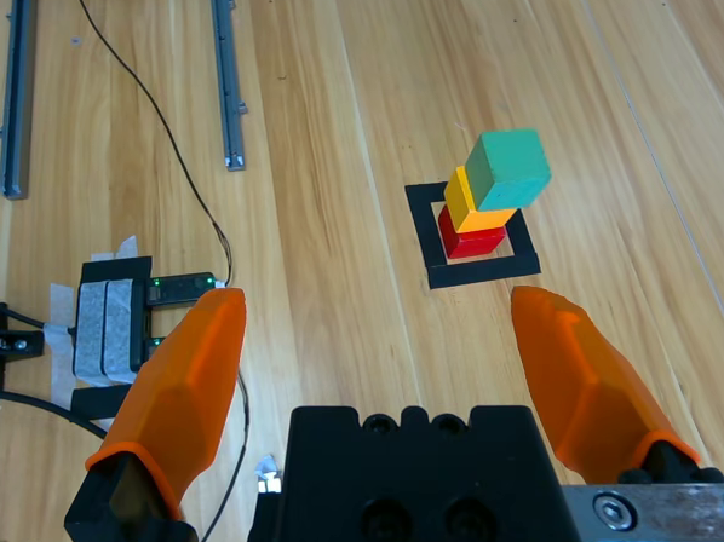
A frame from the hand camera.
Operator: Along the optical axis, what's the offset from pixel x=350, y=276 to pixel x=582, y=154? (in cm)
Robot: 6.2 cm
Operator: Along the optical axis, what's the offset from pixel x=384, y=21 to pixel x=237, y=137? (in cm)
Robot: -7.9 cm
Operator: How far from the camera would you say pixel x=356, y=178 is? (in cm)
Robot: 43.9 cm
